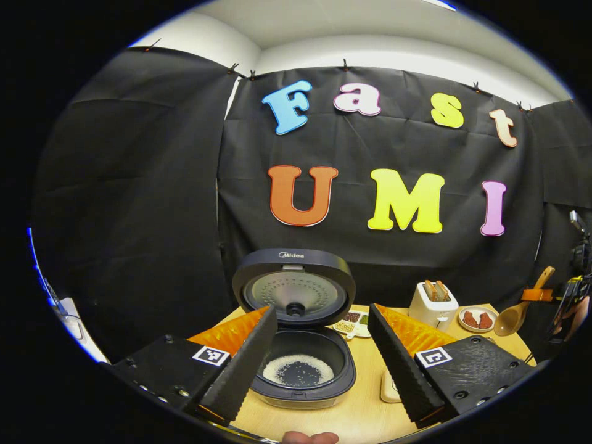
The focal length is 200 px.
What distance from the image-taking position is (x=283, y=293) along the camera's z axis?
352 millimetres

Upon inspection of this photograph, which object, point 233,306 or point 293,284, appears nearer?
point 293,284

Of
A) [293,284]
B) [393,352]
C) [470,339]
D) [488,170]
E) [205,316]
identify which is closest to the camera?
[470,339]

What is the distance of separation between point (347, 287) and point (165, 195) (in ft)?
2.552

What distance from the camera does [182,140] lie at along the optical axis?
694mm

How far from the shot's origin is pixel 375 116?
707 mm

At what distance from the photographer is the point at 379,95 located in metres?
0.681

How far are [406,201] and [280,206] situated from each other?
21.56 inches

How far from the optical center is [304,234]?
86.3 cm

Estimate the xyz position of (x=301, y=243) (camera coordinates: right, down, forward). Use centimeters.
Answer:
(2.5, 10.7, 86.5)

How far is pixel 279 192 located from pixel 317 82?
688 mm

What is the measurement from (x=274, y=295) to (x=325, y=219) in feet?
1.774

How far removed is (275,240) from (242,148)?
1.752 feet

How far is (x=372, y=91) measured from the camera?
682 millimetres

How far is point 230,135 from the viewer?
2.908ft

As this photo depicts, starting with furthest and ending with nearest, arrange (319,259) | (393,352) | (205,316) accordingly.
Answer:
(205,316) > (319,259) > (393,352)

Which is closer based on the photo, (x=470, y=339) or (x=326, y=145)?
(x=470, y=339)

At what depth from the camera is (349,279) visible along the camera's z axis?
0.285 m

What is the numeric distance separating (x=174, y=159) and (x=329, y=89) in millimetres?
811

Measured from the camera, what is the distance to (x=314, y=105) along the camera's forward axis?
2.613 ft

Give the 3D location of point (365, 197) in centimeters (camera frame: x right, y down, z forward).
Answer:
(28.8, -11.8, 78.1)

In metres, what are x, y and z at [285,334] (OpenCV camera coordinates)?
(-0.033, 0.275, 0.363)

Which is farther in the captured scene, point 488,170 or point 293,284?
point 488,170
